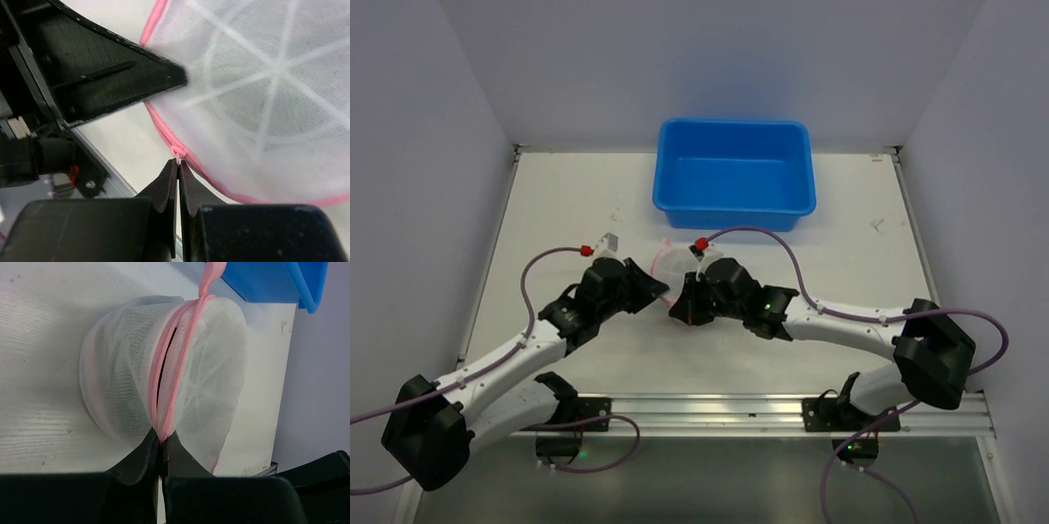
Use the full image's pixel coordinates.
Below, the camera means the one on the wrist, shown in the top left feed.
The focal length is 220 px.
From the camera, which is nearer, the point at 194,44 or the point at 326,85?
the point at 326,85

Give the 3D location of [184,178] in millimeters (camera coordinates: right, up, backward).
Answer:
(2, -23, -112)

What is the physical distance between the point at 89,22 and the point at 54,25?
20 millimetres

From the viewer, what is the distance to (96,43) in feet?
0.412

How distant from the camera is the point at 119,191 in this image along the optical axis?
13.67 inches

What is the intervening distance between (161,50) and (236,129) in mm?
70

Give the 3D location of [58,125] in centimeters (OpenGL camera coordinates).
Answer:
(-7.0, 0.5, -12.3)

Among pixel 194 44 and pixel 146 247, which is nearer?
pixel 146 247

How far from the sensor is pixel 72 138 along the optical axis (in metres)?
0.396

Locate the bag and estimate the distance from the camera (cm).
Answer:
(263, 93), 12.4 cm

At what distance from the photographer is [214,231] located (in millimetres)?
32

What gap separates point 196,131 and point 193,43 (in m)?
0.055

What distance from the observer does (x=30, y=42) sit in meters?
0.111

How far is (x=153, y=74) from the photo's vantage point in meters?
0.138

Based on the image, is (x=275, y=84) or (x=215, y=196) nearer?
(x=215, y=196)

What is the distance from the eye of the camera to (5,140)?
288mm

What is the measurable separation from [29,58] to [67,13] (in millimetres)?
31

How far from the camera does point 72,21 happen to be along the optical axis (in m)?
0.119
